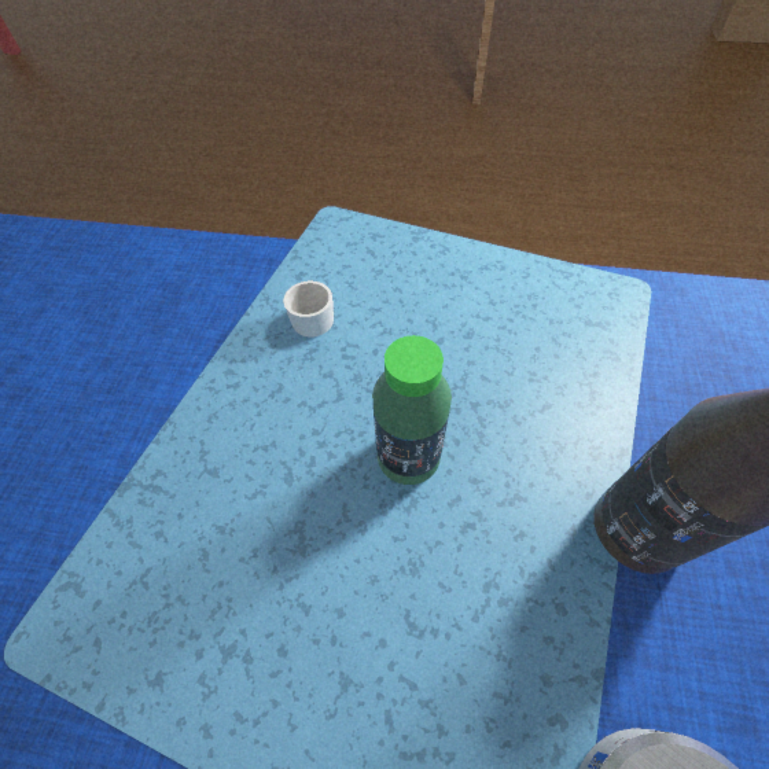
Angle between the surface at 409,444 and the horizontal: 90°
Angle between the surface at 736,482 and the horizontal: 65°
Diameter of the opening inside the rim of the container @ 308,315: 3.4 cm
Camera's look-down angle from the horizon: 57°
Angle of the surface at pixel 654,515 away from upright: 0°
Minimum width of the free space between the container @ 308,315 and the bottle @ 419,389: 10.6 cm
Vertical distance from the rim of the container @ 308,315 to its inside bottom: 2.5 cm
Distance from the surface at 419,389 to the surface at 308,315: 16.8 cm
